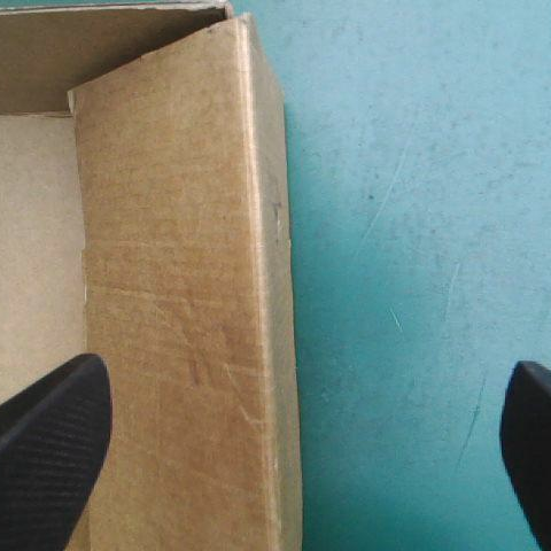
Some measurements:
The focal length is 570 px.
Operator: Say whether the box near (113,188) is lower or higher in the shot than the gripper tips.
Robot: In the shot, the box near (113,188) appears higher than the gripper tips.
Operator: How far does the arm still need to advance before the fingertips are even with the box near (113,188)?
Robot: It's 8.6cm.
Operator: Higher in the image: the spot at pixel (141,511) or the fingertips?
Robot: The fingertips are higher in the image.
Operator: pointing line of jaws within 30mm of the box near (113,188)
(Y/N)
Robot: N
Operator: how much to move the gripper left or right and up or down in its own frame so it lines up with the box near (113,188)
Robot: You'd move 6.6cm left and 2.4cm up.
